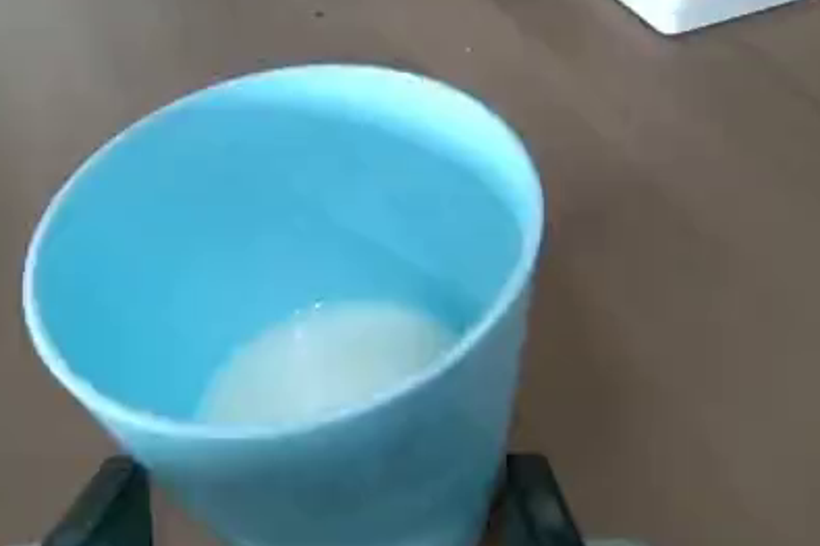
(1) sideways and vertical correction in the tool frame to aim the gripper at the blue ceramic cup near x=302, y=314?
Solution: Go 0.3 in left and 0.9 in up.
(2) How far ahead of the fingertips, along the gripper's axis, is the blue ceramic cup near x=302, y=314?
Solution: 1.2 in more.
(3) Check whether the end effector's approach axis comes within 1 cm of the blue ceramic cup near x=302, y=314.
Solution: No
